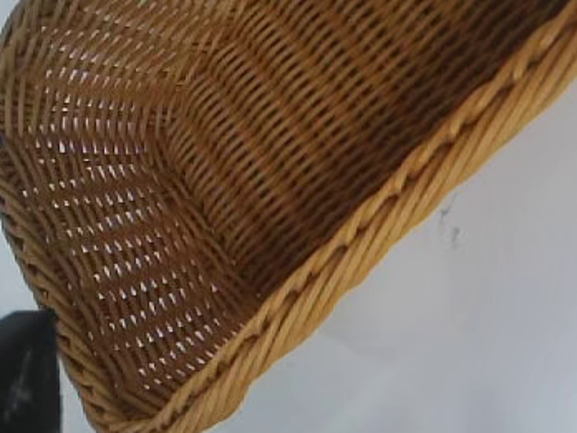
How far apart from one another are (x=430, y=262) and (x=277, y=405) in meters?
0.100

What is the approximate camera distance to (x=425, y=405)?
0.325 meters

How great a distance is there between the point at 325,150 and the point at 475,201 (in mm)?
69

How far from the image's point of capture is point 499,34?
0.966 ft

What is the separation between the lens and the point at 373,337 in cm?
33.9

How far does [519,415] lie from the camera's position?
29.9 cm

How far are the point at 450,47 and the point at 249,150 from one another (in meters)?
0.105

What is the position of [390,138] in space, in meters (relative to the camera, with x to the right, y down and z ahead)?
(0.039, -0.030, 0.326)

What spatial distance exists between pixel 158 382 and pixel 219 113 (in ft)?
0.403

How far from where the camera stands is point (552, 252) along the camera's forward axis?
0.290 m

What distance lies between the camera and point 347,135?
1.112ft

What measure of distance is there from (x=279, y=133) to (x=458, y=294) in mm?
104

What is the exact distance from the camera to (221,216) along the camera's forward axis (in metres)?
0.381

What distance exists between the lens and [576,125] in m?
0.281

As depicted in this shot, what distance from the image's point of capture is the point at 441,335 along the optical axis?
0.319 metres

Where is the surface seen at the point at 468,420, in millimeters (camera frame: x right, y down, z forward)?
(65, 74, 311)

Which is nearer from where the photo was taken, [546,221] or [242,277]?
[546,221]

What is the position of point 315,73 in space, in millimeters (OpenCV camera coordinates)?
(11, -59, 348)

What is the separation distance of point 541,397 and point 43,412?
0.214 metres
